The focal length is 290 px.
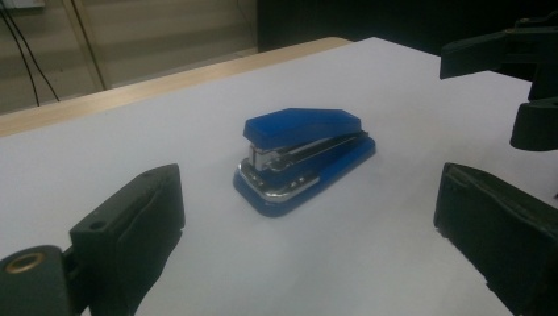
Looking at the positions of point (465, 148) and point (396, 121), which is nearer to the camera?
point (465, 148)

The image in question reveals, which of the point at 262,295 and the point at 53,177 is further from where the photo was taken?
the point at 53,177

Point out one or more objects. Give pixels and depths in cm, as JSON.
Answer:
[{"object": "stapler", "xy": [303, 157], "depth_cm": 22.2}]

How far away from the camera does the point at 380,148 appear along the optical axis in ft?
0.917

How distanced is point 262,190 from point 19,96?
1.345m

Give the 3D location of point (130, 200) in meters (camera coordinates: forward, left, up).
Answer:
(0.067, 0.035, -0.010)

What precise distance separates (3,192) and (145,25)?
1.333 metres

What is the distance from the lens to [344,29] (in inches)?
36.95

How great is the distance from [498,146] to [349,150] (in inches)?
6.51

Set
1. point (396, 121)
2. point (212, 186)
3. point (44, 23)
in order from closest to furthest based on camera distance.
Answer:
1. point (212, 186)
2. point (396, 121)
3. point (44, 23)

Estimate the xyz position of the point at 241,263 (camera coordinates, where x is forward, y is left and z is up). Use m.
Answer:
(0.178, 0.024, -0.066)

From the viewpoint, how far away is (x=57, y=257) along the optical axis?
0.180 feet

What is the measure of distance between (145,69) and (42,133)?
1.277 metres

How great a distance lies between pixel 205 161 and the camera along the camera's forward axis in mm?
254

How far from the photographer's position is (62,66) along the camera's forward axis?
115.8cm

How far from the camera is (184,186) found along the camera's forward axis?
0.749 feet

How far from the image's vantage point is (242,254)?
18.3 cm

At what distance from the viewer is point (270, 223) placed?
0.667ft
